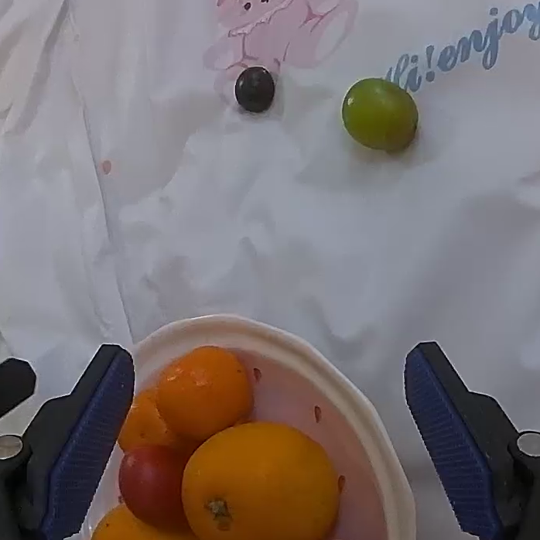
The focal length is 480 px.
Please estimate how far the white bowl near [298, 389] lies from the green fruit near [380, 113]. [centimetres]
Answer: Looks like 12.1 centimetres.
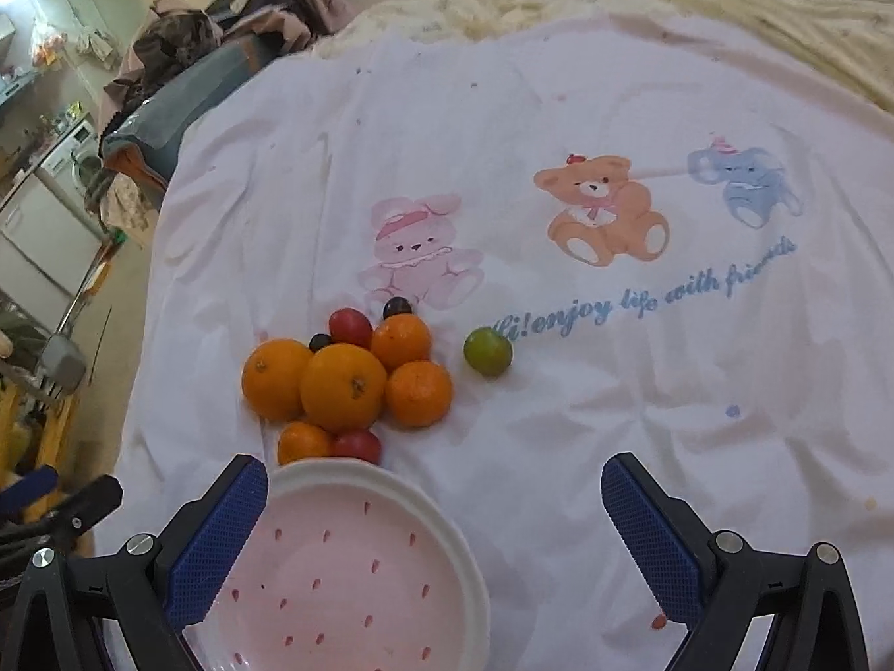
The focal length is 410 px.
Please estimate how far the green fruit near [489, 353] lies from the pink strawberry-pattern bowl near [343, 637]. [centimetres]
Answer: Looks like 20.9 centimetres.
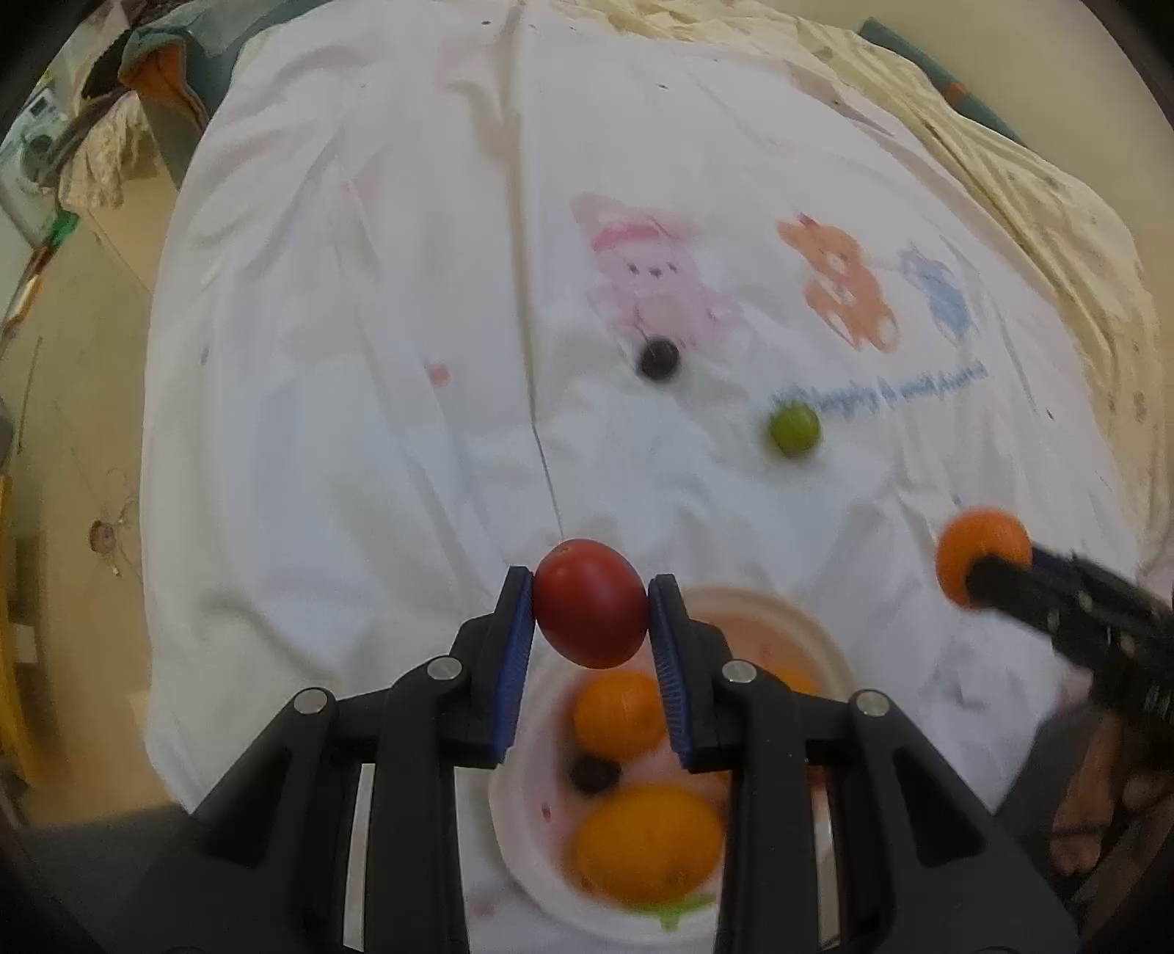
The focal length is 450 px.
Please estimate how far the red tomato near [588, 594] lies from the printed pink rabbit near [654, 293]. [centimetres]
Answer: Looks like 22.8 centimetres.
